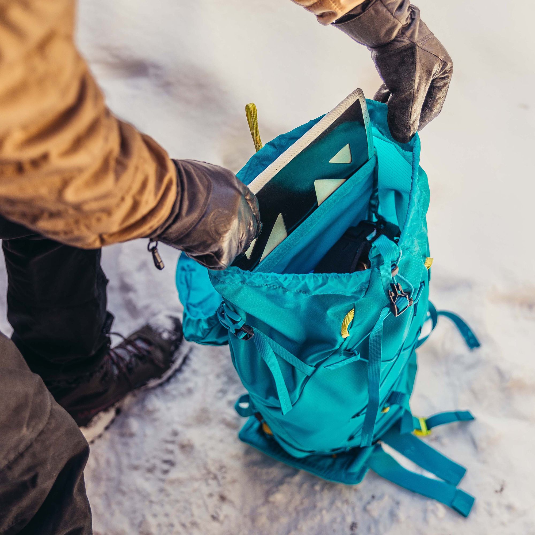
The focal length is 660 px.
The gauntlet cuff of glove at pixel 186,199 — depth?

Approximately 70.4 centimeters.

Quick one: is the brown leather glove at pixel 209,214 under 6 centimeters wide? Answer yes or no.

no

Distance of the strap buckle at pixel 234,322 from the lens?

Somewhere near 82.7 centimeters.

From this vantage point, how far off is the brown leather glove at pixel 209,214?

Approximately 71.9 centimeters.

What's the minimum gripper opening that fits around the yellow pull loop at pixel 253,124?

Just about 1.3 centimeters.

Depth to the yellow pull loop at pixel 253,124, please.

Around 90.0 centimeters.

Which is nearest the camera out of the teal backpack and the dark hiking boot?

The closer one is the teal backpack.

